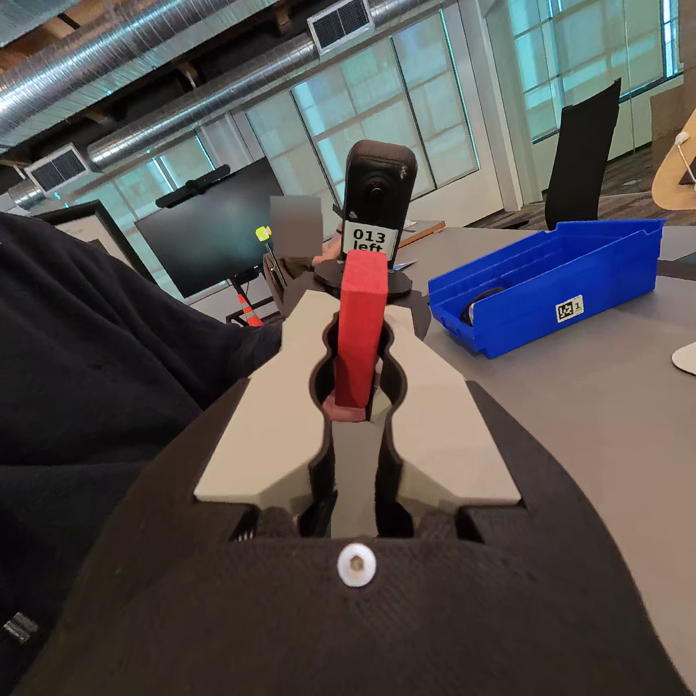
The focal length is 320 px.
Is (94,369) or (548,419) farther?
(548,419)

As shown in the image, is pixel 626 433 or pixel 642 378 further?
pixel 642 378

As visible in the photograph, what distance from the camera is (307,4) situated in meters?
3.69

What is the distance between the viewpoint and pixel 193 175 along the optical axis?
4.73 m

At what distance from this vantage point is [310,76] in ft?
14.44

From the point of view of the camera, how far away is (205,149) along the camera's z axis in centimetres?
457.2

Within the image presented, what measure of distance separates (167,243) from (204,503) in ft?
14.19

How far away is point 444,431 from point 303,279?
0.17 m

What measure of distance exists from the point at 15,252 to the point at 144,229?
4.07 meters

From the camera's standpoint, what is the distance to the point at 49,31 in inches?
112.84

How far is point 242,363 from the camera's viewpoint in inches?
15.99

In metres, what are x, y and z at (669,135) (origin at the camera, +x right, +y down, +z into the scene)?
(3.104, -2.049, 2.969)

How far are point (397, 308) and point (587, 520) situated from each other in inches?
6.33

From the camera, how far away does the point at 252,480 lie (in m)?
0.07

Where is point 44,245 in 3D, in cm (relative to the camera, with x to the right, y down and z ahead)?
(-29.8, -10.1, 31.8)

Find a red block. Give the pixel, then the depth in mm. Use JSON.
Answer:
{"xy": [360, 339], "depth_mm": 113}

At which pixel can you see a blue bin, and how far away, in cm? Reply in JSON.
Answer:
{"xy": [549, 290], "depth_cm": 43.9}

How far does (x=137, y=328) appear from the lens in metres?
0.35
